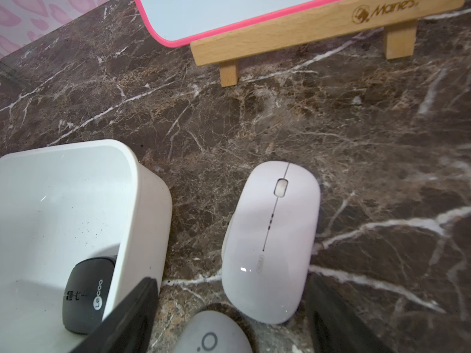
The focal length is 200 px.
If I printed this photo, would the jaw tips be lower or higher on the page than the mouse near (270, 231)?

The jaw tips are lower in the photo.

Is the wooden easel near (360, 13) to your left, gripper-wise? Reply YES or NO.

NO.

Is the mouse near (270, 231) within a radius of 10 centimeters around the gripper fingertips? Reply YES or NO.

YES.

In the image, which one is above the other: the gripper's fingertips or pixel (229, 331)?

In the image, the gripper's fingertips are above pixel (229, 331).

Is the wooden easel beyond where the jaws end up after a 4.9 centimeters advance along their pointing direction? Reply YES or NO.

YES.

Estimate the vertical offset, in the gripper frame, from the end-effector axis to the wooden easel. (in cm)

Moving 12.0 centimeters up aligns it.

